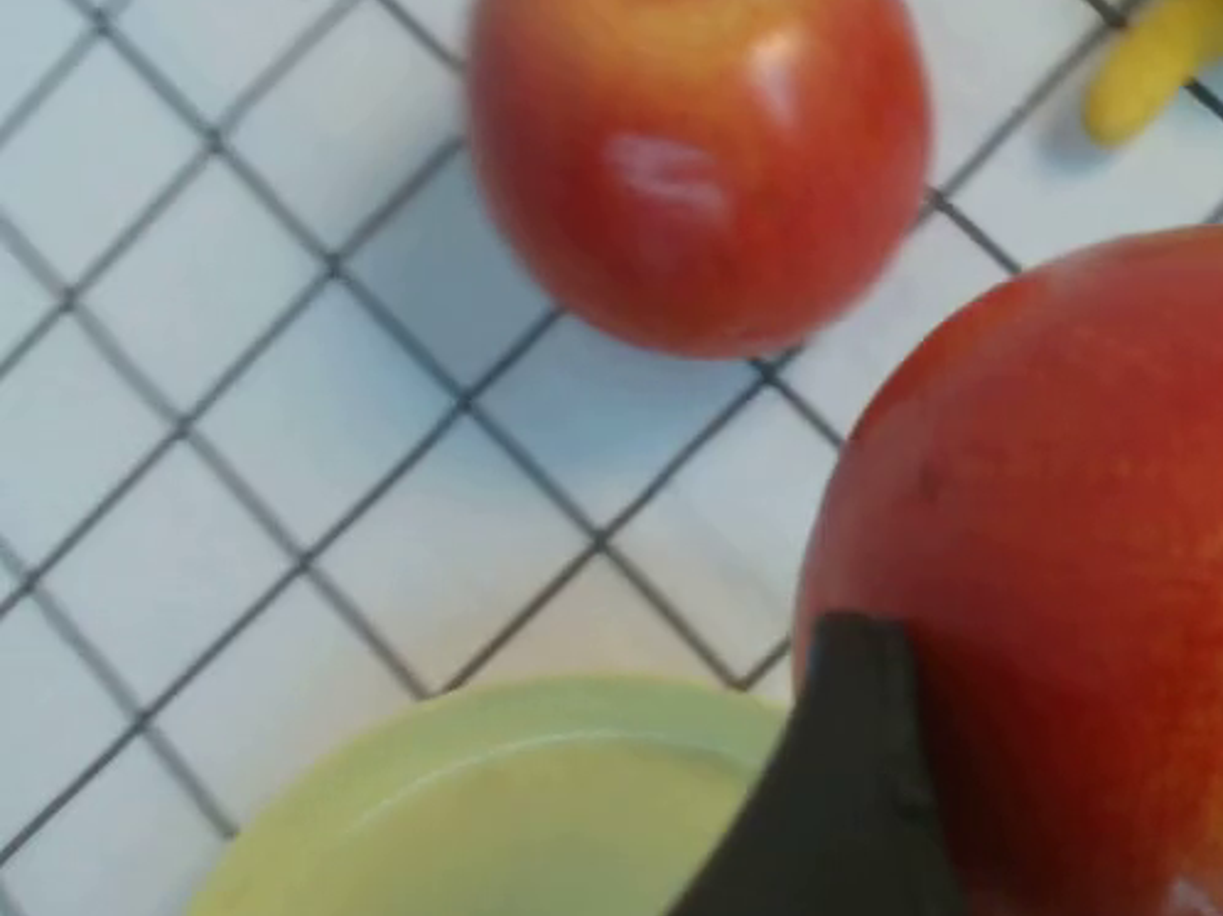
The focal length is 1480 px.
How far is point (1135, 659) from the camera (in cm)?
8.8
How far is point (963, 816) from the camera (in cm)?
9.5
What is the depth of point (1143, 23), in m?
0.263
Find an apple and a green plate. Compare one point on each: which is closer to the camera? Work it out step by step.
Apple: at (701, 119), depth ≈ 21.2 cm
Green plate: at (499, 841), depth ≈ 28.4 cm
Depths: 21.2 < 28.4
Closer to the camera: apple
